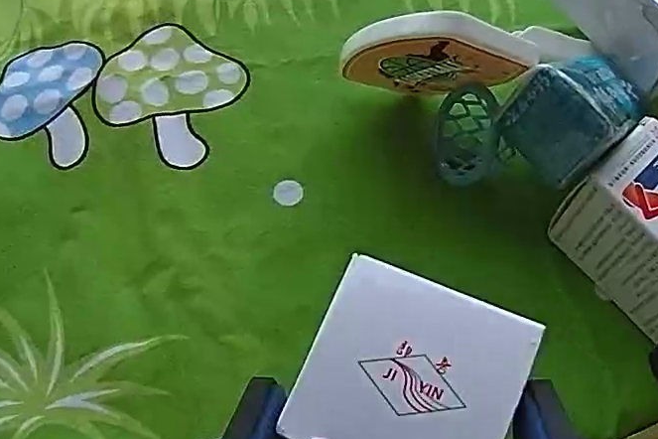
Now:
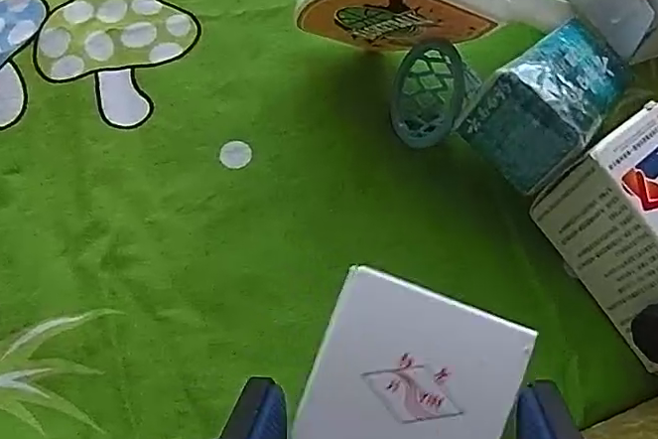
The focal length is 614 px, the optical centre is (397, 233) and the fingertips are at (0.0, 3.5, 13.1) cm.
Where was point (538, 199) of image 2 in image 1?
[553, 219]
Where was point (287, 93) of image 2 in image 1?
[333, 137]
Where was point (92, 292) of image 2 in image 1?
[158, 320]
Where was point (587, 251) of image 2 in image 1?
[603, 263]
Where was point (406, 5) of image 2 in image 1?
[445, 54]
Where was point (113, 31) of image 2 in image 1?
[167, 78]
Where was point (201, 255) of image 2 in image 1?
[259, 287]
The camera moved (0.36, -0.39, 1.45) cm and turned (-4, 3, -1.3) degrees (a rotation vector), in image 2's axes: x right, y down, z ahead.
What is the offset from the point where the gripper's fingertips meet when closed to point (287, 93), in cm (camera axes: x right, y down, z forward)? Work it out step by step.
In image 1: (333, 137)
Lens distortion: too large to triangulate
Depth by eye ~ 19.4 cm
Right of the camera = (x - centre x) * depth / focal length = (287 - 397) * 19.4 / 614 = -3.5 cm
Down from the camera = (y - centre y) * depth / focal length = (93 - 233) * 19.4 / 614 = -4.4 cm
Offset = (right, down, depth) - fingertips = (-3.5, -4.4, 19.4) - (0.0, 3.5, 13.1) = (-3.5, -7.9, 6.3) cm
Is that point where the fingertips would close? no
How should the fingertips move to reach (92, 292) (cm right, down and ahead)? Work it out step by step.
In image 1: (158, 320)
Lens distortion: too large to triangulate
Depth by eye ~ 15.3 cm
Right of the camera ~ -8.3 cm
Down from the camera ~ 1.6 cm
Offset = (right, down, depth) - fingertips = (-8.3, 1.6, 15.3) - (0.0, 3.5, 13.1) = (-8.3, -1.9, 2.2) cm
Is that point where the fingertips would close? no
